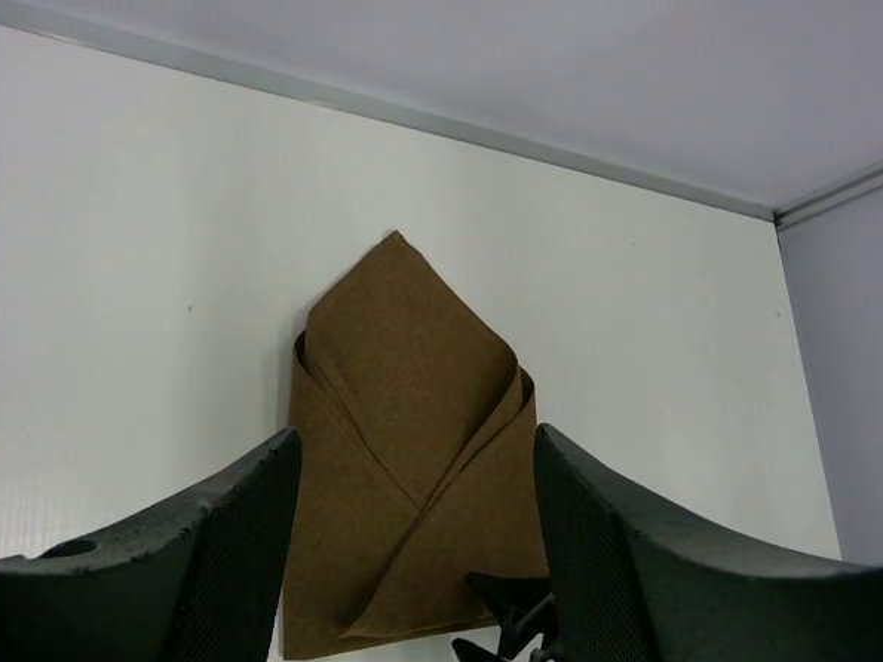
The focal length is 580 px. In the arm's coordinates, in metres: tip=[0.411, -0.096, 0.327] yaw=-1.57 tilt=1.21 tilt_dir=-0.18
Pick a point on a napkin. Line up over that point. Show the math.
Napkin: at (402, 339)
Where the gripper would land: (227, 495)
Error right in the picture ≈ 0.136 m
Error up in the picture ≈ 0.137 m
Picture right, in the arm's axes = (cos(yaw), sin(yaw)) = (cos(-1.57), sin(-1.57)) = (0.001, -1.000)
Picture up, in the arm's axes = (-sin(yaw), cos(yaw)) = (1.000, 0.001)
Move = error right * picture right + error up * picture up = 0.136 * (0.001, -1.000) + 0.137 * (1.000, 0.001) = (0.137, -0.136) m
New position = tip + move = (0.411, -0.096) + (0.137, -0.136) = (0.548, -0.232) m
Distance to move = sqrt(0.137^2 + (-0.136)^2) = 0.193 m
Lined up already (within 0.02 m)? 0.193 >= 0.02, so no
